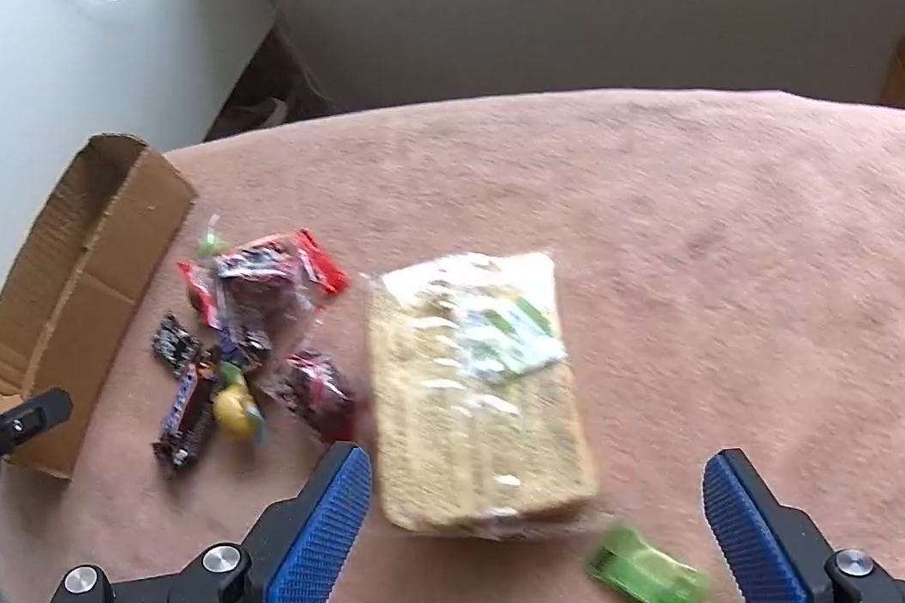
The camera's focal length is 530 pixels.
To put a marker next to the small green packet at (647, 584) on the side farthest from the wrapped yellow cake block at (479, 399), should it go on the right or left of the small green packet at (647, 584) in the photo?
Right.
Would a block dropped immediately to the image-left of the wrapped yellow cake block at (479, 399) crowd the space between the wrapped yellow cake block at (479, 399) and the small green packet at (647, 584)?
No.
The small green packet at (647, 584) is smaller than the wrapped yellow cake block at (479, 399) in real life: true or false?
True.
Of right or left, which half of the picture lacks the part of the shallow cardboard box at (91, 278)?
Right.
